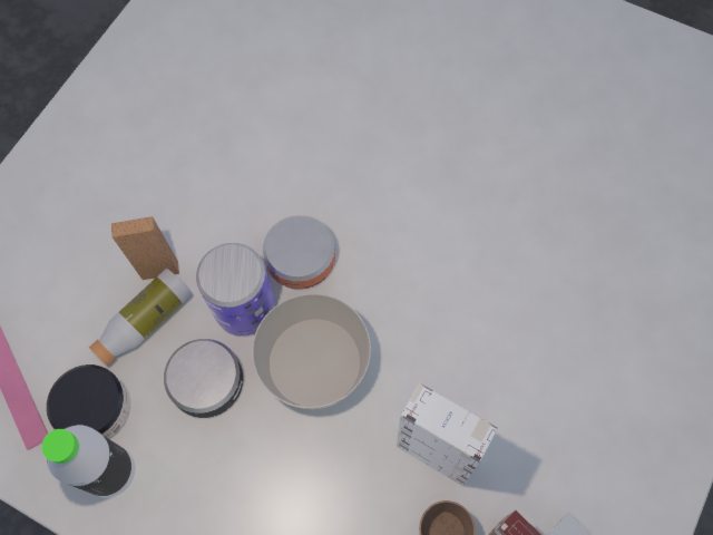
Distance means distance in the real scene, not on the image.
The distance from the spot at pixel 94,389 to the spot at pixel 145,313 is 3.9 in.
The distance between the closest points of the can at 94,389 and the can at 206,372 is 1.8 in.
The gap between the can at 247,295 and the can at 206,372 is 0.7 in.
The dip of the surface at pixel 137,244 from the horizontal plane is 90°.
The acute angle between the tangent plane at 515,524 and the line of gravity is 90°.
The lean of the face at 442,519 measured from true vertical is 90°.
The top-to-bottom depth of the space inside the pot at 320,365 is 2.0 in.
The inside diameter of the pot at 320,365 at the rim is 5.0 in.
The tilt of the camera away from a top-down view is 22°.
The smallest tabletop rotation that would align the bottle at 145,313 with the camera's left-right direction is 47°.
